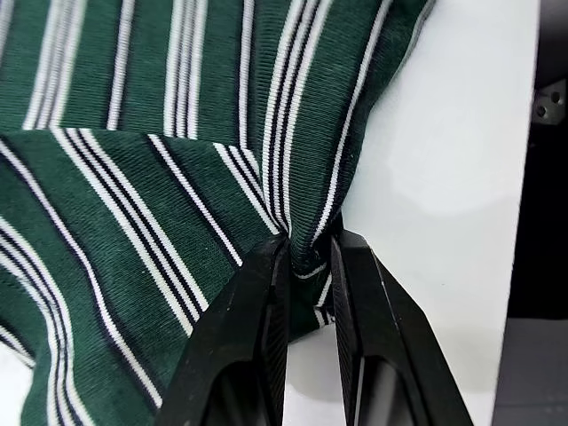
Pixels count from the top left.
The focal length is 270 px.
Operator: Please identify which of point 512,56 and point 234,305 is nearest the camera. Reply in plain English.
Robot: I'd say point 234,305.
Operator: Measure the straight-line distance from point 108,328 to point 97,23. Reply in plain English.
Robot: Roughly 11.4 centimetres.
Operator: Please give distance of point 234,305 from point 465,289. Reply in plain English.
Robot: Around 9.1 centimetres.
